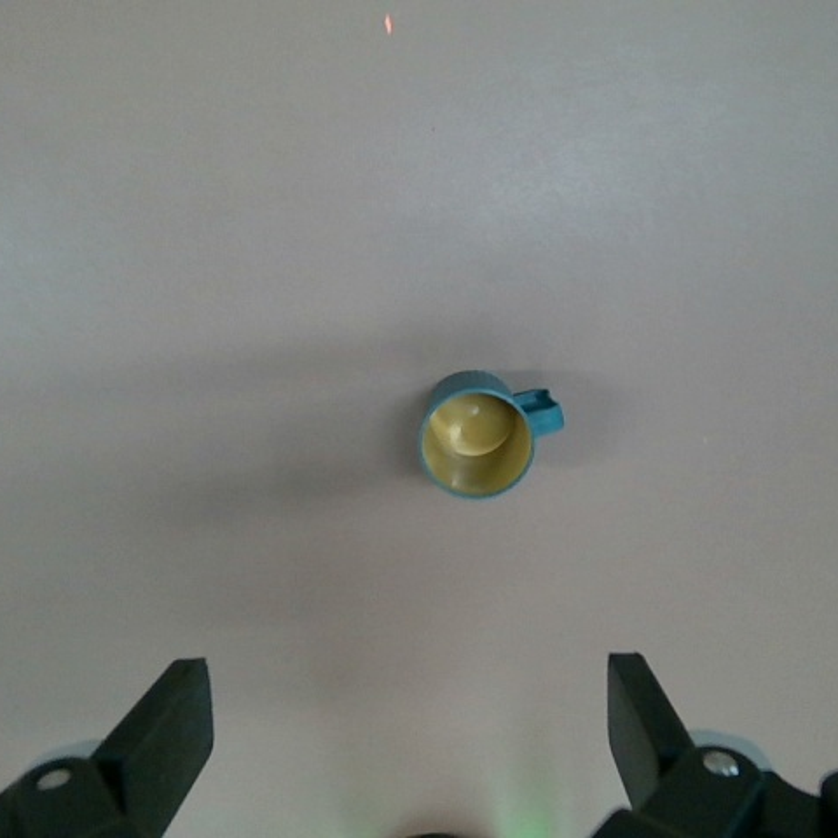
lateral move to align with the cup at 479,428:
right: 35 mm
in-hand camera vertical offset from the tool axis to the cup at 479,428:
up: 7 mm
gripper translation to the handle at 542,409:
right: 80 mm, up: 29 mm, forward: 350 mm
